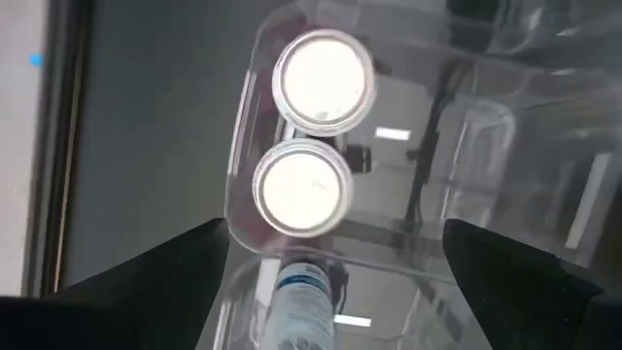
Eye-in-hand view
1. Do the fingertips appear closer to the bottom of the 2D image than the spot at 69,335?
No
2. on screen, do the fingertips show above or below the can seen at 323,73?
Below
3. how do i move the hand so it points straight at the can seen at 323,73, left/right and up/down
Left: 0.5 cm; up: 5.0 cm
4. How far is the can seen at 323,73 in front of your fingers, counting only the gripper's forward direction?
9.6 cm
